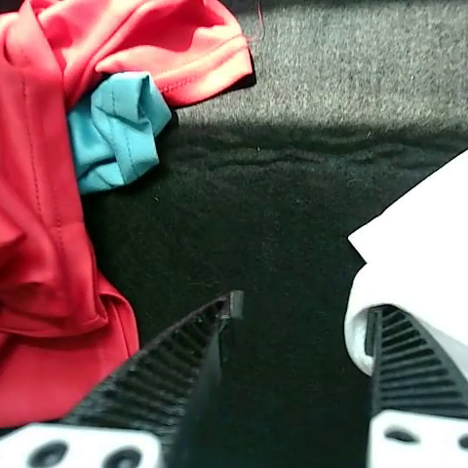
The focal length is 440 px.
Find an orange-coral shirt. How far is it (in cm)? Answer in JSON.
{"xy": [139, 44], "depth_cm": 20.8}
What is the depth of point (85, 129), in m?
0.210
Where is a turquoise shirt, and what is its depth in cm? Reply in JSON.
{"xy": [120, 128], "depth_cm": 20.6}
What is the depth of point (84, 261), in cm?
19.1
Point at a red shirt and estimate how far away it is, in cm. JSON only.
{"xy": [17, 245], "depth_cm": 16.0}
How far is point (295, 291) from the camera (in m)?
0.196
